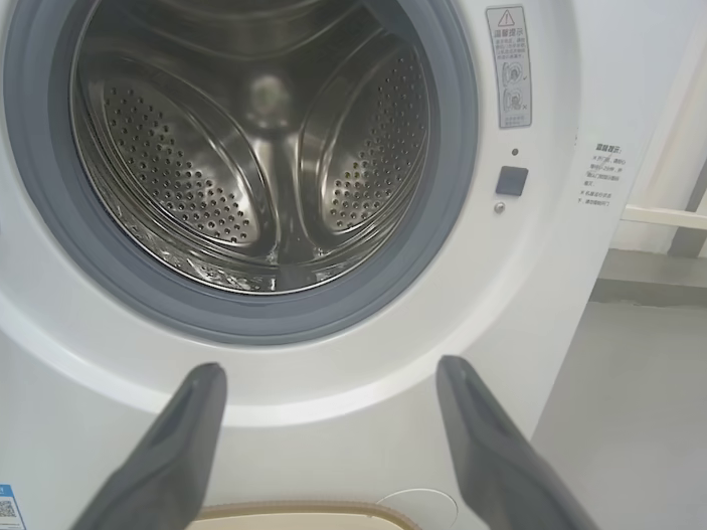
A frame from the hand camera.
Prompt: Distance of pixel (268,246) from the lens in mm? Digits only.
Response: 743

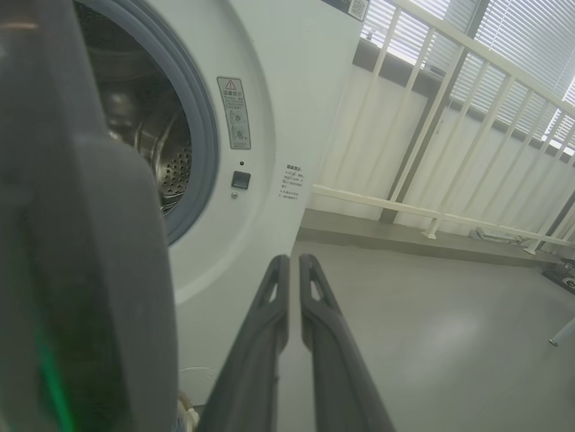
Prompt: Distance of the white railing at (459,120) from the lens in mm? Digits only.
Response: 1482

